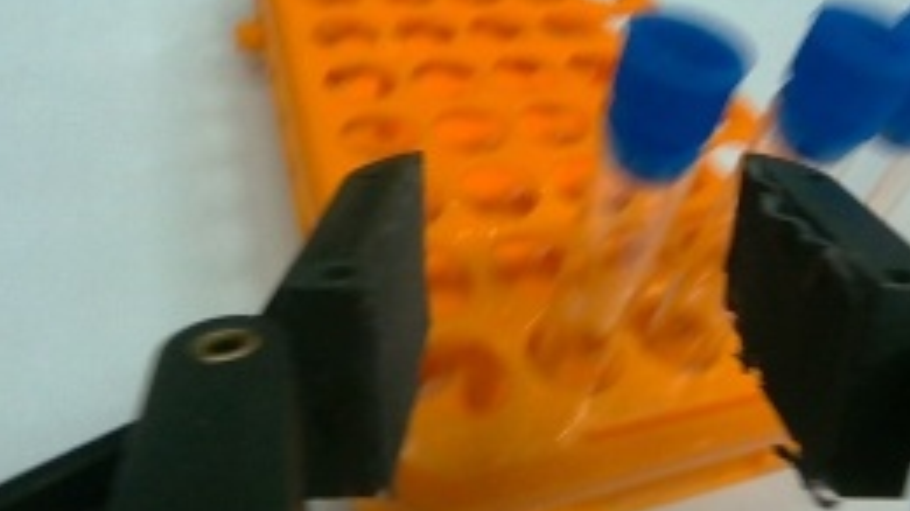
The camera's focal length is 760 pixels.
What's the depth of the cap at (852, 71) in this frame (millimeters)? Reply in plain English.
In this image, the depth of the cap at (852, 71) is roughly 97 mm.
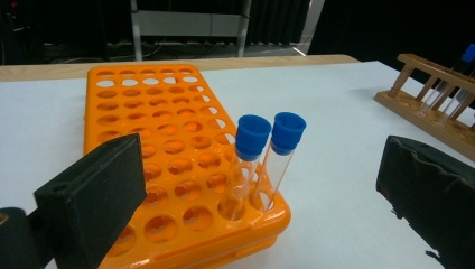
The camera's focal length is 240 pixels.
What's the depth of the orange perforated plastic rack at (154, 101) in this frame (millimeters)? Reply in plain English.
In this image, the depth of the orange perforated plastic rack at (154, 101) is roughly 246 mm.
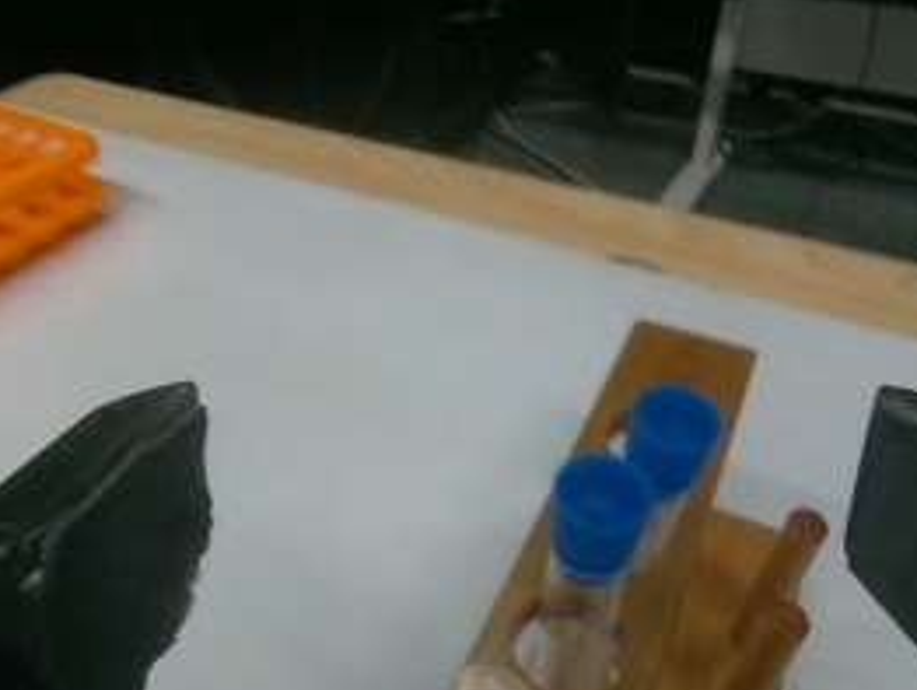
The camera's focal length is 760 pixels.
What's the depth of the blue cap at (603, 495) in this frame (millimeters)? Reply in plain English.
In this image, the depth of the blue cap at (603, 495) is roughly 127 mm.
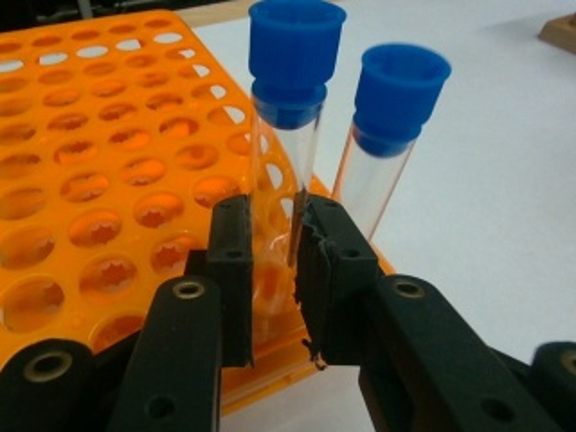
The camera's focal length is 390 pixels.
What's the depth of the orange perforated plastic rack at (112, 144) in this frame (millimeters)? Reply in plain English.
In this image, the depth of the orange perforated plastic rack at (112, 144) is roughly 169 mm.
